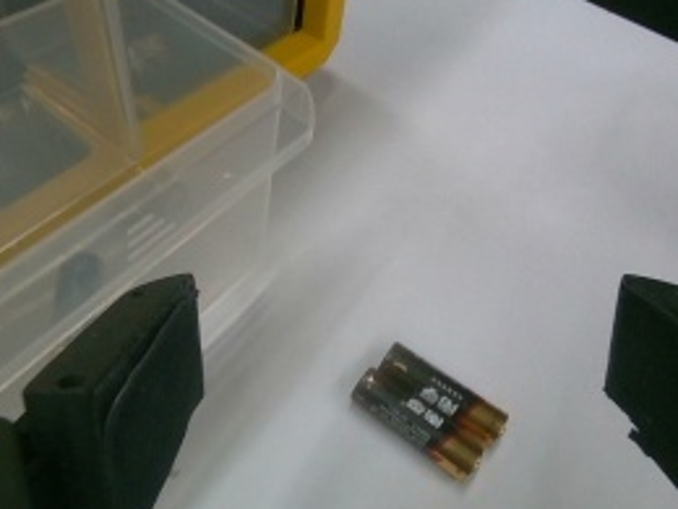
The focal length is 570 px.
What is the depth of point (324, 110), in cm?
29.7
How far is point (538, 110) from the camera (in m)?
0.327
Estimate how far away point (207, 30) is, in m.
0.151
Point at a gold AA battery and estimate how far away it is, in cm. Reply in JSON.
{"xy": [413, 424], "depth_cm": 19.4}
